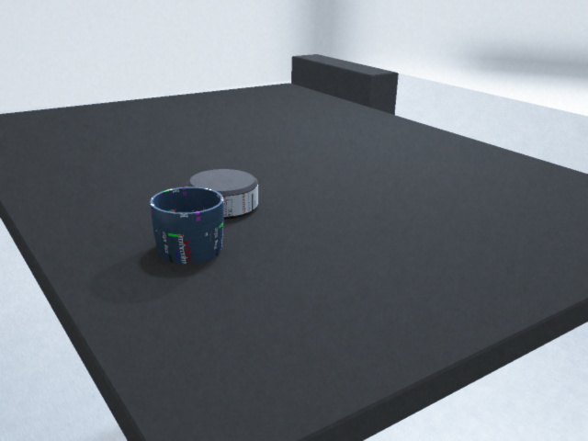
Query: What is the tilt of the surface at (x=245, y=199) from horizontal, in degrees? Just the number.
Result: 90
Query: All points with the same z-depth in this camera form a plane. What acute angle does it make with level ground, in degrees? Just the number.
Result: 66
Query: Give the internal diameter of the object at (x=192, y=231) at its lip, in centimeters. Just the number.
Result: 6.7
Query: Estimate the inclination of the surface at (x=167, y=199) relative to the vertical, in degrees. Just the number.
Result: 1
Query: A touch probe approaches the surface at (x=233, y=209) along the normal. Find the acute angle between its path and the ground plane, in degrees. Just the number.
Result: 0
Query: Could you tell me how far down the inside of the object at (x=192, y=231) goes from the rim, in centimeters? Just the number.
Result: 5.3
